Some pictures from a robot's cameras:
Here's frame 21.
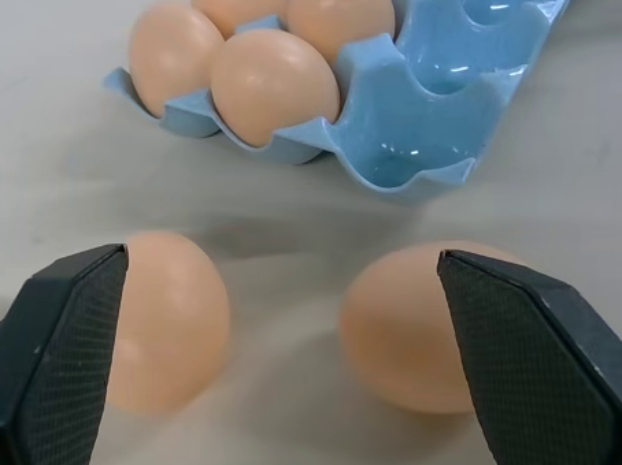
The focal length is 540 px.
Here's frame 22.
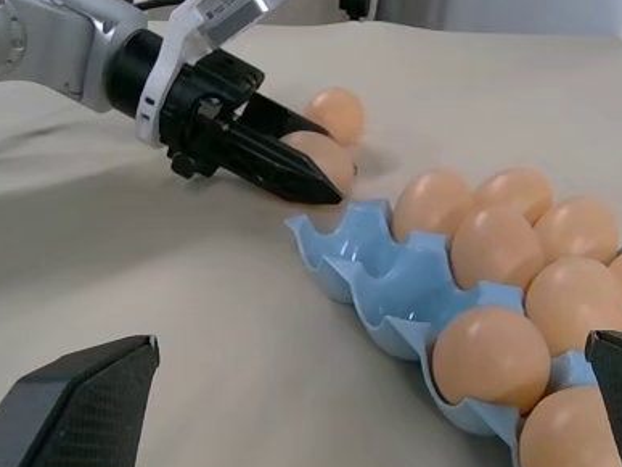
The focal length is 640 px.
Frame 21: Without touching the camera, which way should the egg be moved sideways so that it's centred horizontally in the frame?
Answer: right
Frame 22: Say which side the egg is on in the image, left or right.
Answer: right
